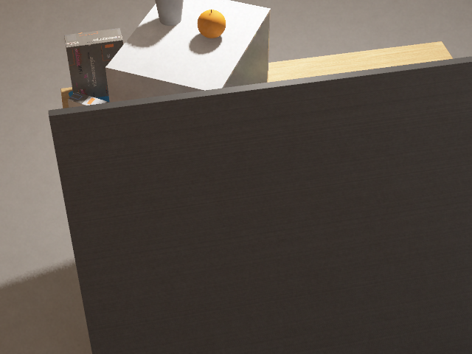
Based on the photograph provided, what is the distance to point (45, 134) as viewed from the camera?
12.148ft

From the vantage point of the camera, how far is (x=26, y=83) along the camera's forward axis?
3.953 m

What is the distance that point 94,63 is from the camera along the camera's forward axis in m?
2.633

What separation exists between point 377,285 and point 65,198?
968mm

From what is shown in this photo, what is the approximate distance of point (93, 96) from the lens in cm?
271.6

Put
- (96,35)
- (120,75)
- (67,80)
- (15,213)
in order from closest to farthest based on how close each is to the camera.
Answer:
(120,75) < (96,35) < (15,213) < (67,80)

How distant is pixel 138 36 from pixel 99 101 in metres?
0.306

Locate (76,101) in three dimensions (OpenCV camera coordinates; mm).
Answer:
(-478, -226, 2650)

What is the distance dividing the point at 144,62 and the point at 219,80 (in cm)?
21.5

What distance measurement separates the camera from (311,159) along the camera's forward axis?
212.8 centimetres

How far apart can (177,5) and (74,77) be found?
1.419ft

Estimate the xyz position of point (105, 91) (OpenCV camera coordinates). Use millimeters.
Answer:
(-401, -263, 2712)

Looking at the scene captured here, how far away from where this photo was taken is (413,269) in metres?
2.514

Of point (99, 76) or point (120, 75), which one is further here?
point (99, 76)

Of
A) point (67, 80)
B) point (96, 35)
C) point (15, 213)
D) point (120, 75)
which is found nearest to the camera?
point (120, 75)

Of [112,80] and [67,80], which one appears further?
[67,80]

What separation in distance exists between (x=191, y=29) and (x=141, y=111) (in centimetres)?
60.5

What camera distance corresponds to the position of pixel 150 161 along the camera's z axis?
2.023m

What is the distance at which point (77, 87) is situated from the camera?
2678mm

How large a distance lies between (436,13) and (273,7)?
81.0 centimetres

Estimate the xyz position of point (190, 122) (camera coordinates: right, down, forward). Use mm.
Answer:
(-101, -122, 1968)

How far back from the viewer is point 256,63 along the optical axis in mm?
2671
